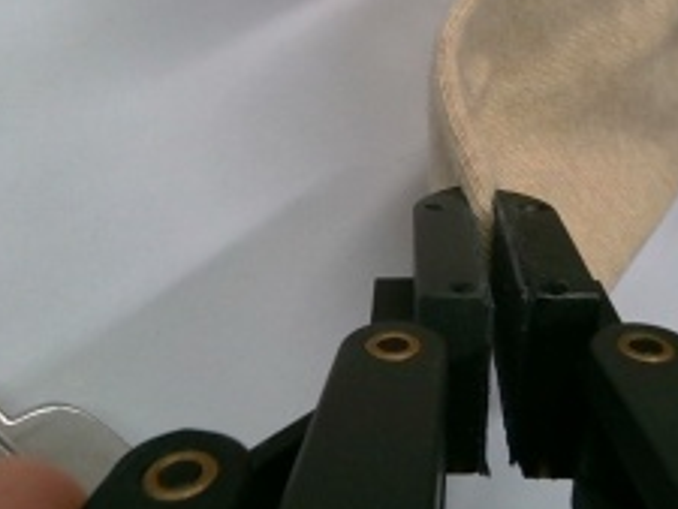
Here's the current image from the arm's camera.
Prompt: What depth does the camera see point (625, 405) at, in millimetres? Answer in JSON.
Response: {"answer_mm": 58}

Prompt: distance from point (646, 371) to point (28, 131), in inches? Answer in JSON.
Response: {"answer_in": 4.4}

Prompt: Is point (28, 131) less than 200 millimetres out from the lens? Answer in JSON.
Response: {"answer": true}

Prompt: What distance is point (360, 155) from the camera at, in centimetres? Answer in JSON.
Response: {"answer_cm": 14.1}

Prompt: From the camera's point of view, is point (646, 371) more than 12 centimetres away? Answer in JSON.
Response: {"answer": false}

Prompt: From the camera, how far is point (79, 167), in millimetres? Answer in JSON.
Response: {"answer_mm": 124}

